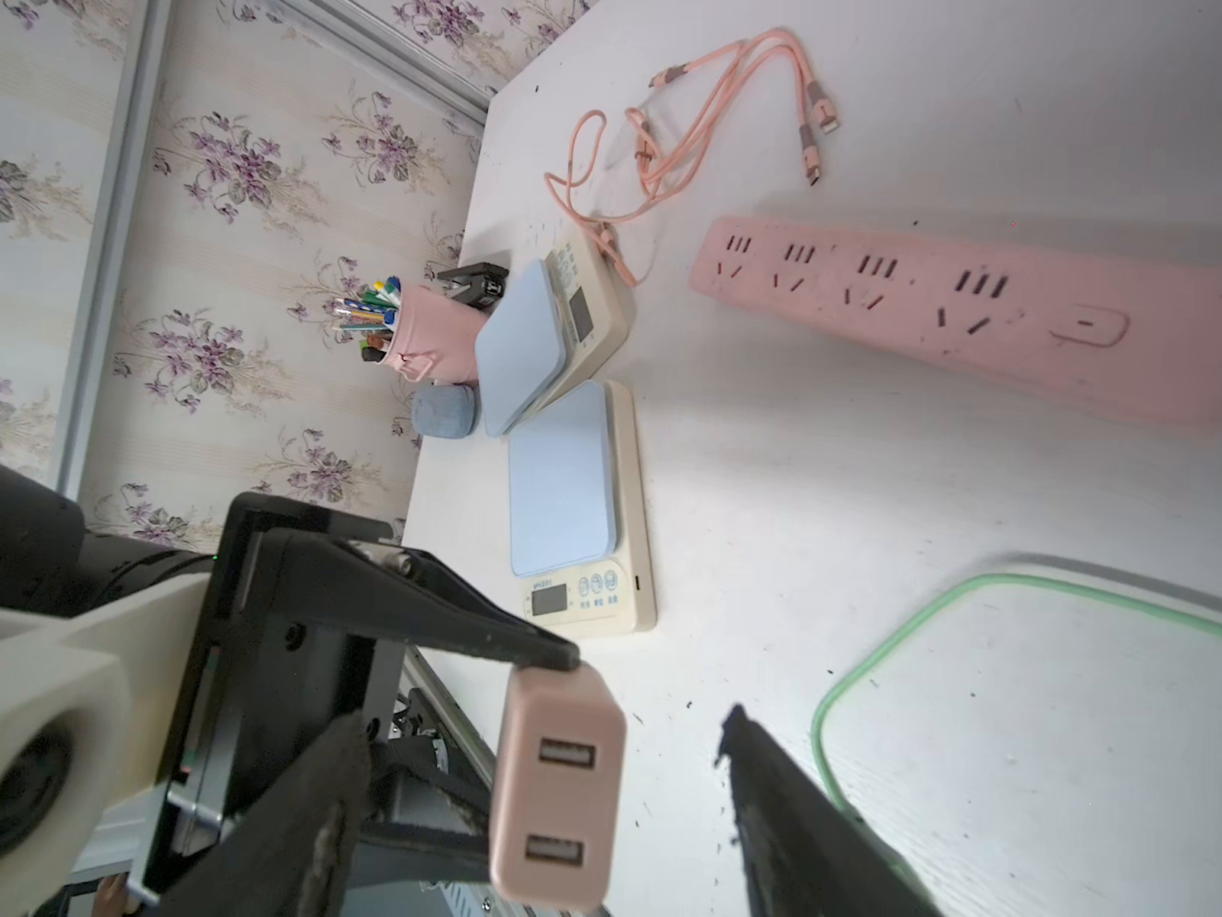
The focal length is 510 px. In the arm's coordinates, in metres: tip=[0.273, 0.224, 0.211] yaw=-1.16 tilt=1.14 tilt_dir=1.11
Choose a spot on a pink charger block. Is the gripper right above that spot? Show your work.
Pink charger block: at (555, 794)
Where the gripper would land: (628, 736)
Error right in the picture ≈ -0.011 m
Error up in the picture ≈ -0.011 m
Picture right, in the arm's axes = (cos(yaw), sin(yaw)) = (cos(-1.16), sin(-1.16)) = (0.399, -0.917)
Picture up, in the arm's axes = (-sin(yaw), cos(yaw)) = (0.917, 0.399)
Move = error right * picture right + error up * picture up = -0.011 * (0.399, -0.917) + (-0.011) * (0.917, 0.399) = (-0.014, 0.006) m
Goal = tip + move = (0.273, 0.224) + (-0.014, 0.006) = (0.259, 0.230) m
Length of the move = sqrt((-0.014)^2 + 0.006^2) = 0.015 m
Lined up (within 0.02 m)? 0.015 < 0.02, so yes
